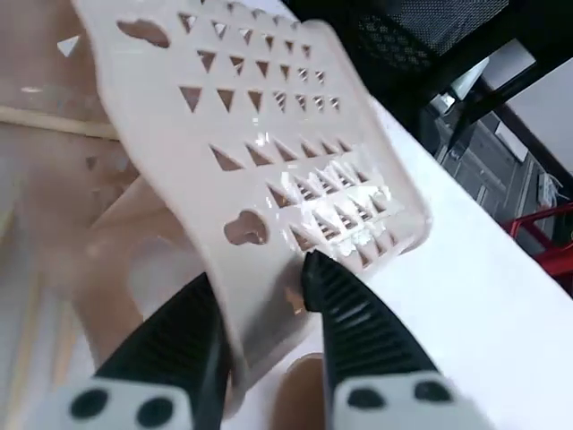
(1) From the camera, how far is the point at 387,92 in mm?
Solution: 641 millimetres
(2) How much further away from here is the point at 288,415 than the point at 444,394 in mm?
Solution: 128 millimetres
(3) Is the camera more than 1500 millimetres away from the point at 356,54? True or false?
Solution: false
